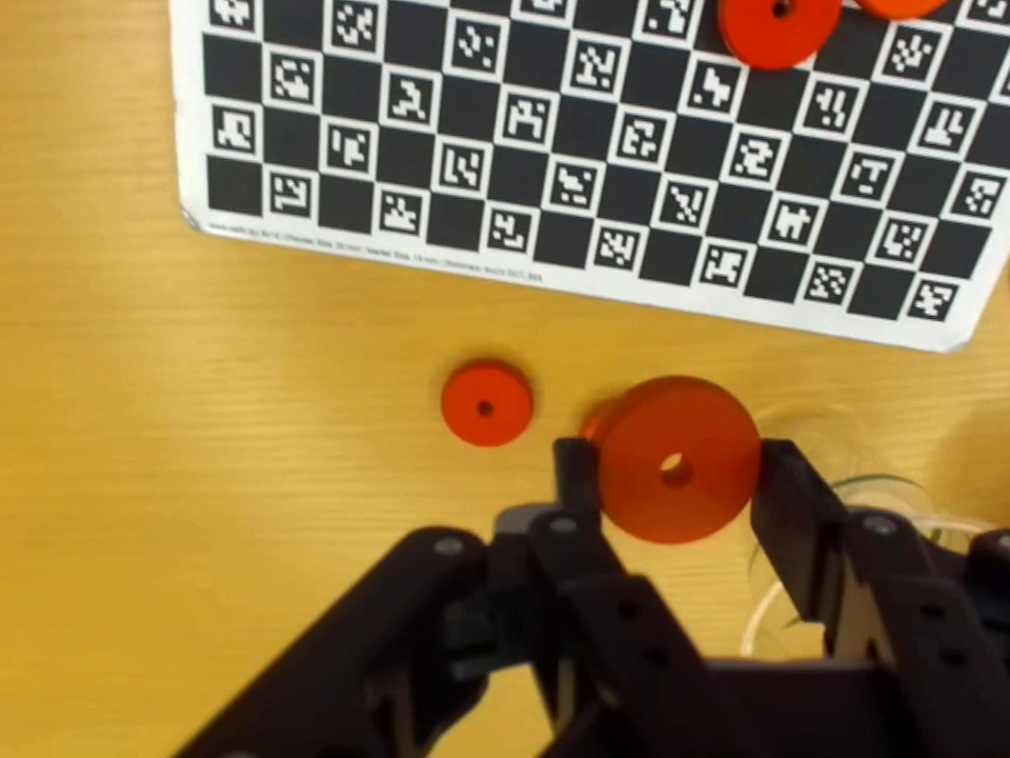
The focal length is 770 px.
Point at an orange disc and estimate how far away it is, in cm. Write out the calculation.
Position in the image: (643, 504)
Endpoints: (654, 378), (700, 539)
Apparent span = √((700 - 654)² + (539 - 378)²) = 167 px
True span ≈ 3.7 cm
Depth = focal length × true span / apparent span = 770 × 3.7 / 167 = 17.1 cm
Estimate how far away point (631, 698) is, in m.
0.080
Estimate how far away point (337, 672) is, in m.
0.092
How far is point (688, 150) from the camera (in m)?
0.265
